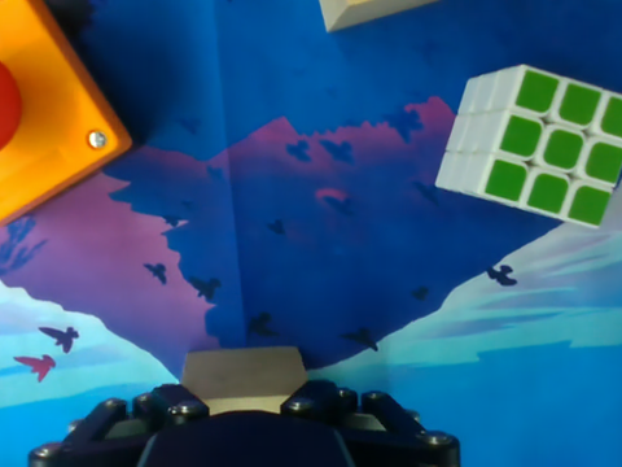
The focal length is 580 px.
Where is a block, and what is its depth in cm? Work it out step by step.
Location: (541, 142)
Opposite edges: (455, 118), (620, 167)
Apparent size = √((620 − 455)² + (167 − 118)²) = 172 px
True size ≈ 7.4 cm
Depth = focal length × true size / apparent size = 580 × 7.4 / 172 = 25.0 cm
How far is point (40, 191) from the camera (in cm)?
22.9
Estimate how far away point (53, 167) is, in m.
0.227
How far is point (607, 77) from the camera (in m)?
0.291
